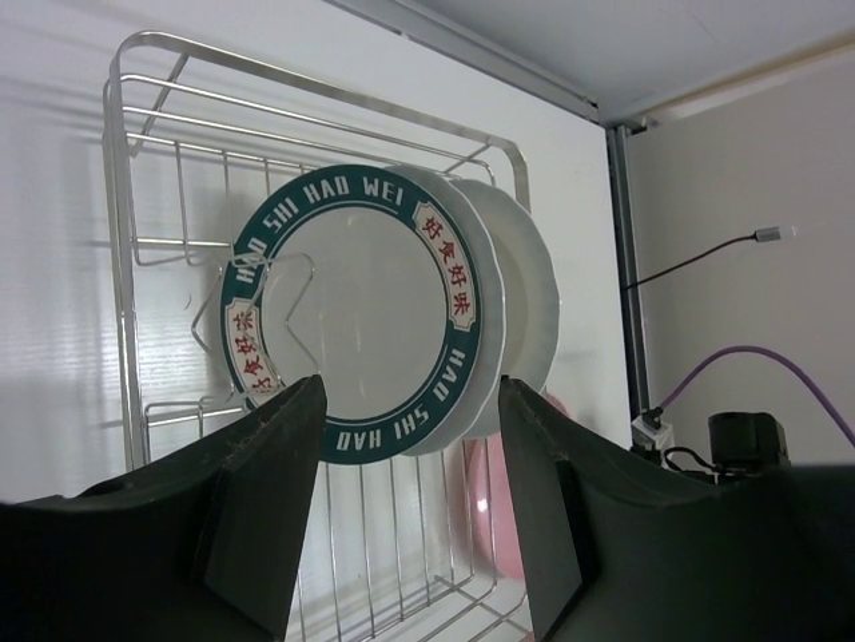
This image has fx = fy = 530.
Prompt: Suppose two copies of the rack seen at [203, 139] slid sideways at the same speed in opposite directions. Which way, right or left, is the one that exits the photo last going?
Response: right

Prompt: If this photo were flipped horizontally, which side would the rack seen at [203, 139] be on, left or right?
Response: right

